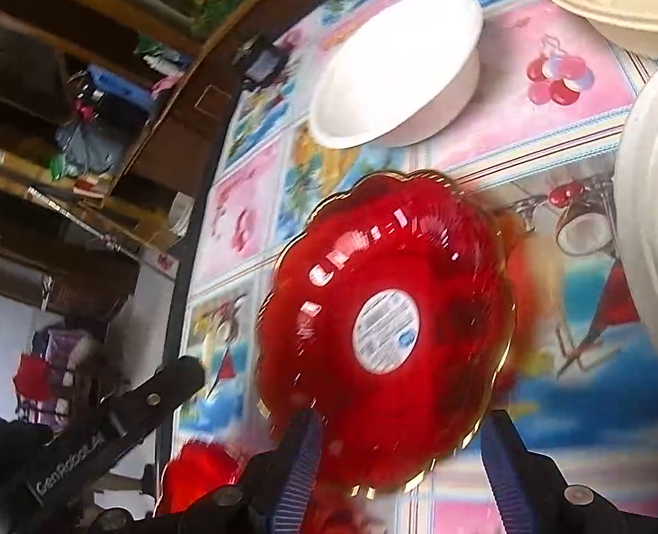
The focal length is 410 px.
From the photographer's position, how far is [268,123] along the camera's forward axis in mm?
434

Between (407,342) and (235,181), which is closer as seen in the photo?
(407,342)

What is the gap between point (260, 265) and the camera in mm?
332

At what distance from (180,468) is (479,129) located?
0.284 meters

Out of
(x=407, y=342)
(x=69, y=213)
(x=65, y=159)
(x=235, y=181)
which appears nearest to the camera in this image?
(x=407, y=342)

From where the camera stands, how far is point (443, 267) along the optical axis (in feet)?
0.648

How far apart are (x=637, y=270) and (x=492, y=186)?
11.5cm

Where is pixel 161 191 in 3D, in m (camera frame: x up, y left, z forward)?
(0.427, 0.935, 2.093)

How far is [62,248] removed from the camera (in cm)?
325.0

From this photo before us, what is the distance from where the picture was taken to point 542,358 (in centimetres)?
14.5

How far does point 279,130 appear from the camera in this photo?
404 millimetres

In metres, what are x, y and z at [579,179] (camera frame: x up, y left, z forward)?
(0.043, -0.112, 0.157)

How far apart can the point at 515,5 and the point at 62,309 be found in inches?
183.32

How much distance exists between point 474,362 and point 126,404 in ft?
0.474

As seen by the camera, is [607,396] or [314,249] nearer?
[607,396]

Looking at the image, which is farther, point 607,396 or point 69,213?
point 69,213

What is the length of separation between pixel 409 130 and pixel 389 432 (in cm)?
16.2

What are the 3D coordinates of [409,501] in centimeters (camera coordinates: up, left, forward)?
(-11.0, -3.5, 16.6)

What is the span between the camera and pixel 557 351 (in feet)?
0.464

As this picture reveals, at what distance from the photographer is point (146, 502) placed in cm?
216.9

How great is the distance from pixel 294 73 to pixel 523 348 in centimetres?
41.2

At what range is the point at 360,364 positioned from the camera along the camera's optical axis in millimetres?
217

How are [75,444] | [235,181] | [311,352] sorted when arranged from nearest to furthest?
[75,444] → [311,352] → [235,181]
